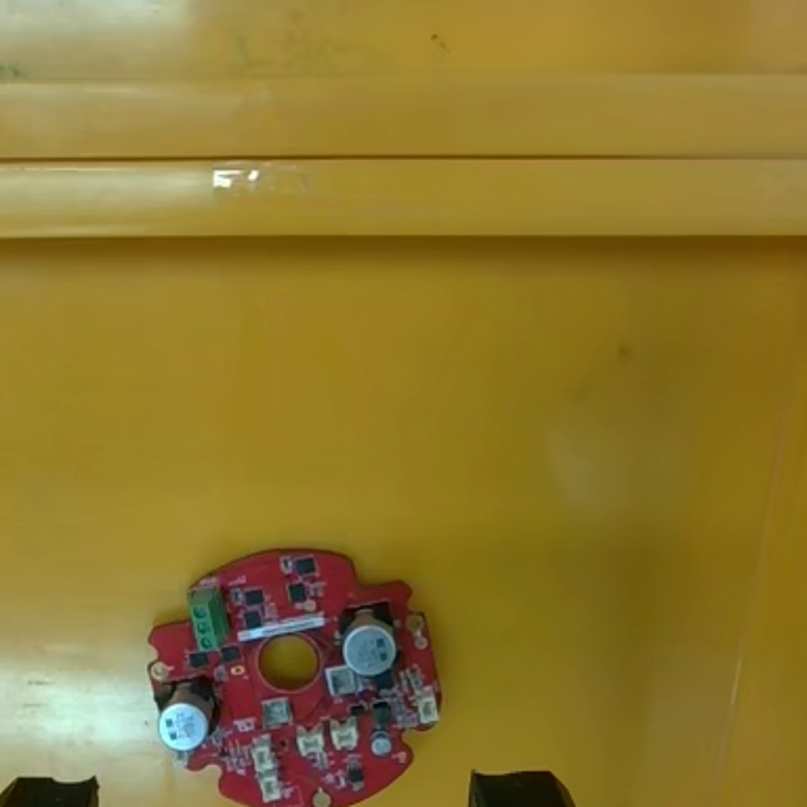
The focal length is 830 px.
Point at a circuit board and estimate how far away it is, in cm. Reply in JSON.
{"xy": [217, 684], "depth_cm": 26.7}
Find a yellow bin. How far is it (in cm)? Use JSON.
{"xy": [492, 194], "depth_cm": 16.7}
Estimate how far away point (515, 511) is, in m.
0.26
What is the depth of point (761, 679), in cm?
26.7
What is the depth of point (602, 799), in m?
0.29
